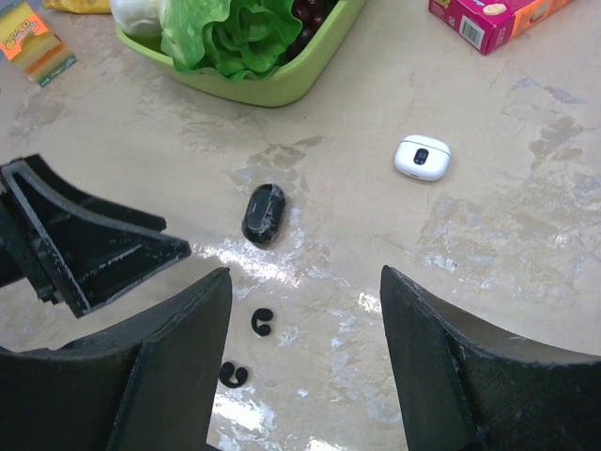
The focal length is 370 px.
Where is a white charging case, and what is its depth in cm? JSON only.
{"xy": [423, 157], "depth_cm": 37.1}
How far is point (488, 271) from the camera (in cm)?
34.4
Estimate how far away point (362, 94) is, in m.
0.441
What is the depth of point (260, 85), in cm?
40.2
